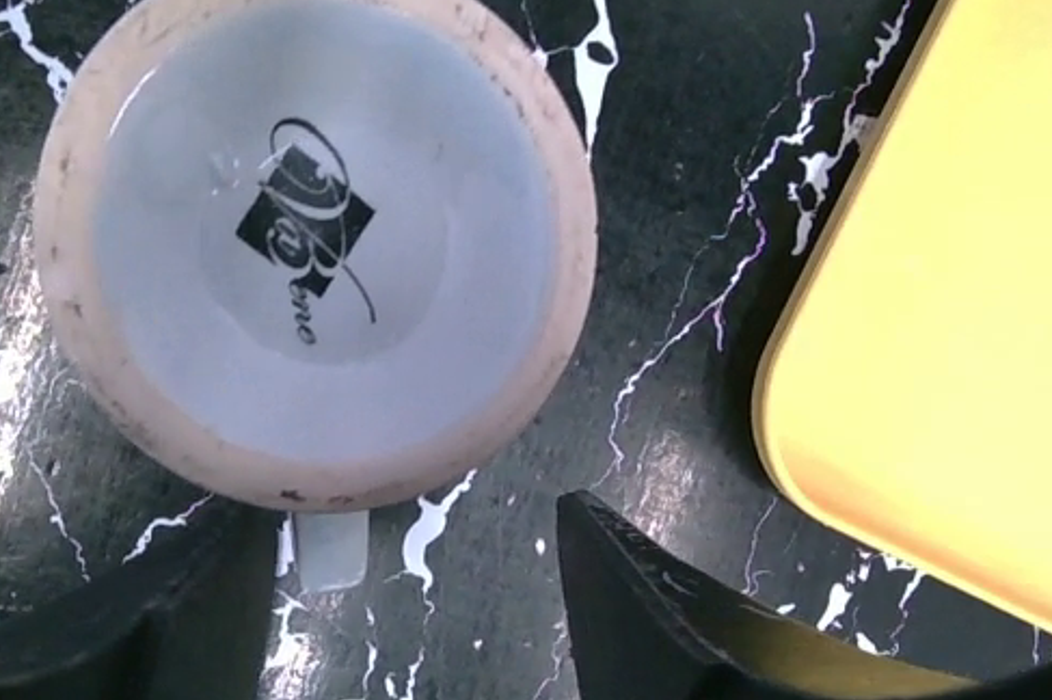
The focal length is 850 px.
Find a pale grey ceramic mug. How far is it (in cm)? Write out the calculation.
Pixel: (316, 214)
Edges: (113, 27), (518, 431)
Apparent size = √((518 - 113)² + (431 - 27)²) = 572 px
Actual size ≈ 6.5 cm
Depth = focal length × actual size / apparent size = 850 × 6.5 / 572 = 9.7 cm
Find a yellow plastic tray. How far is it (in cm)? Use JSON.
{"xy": [936, 409], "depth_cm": 23.2}
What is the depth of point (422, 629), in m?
0.212
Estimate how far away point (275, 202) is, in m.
0.103
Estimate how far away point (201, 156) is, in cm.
9.7
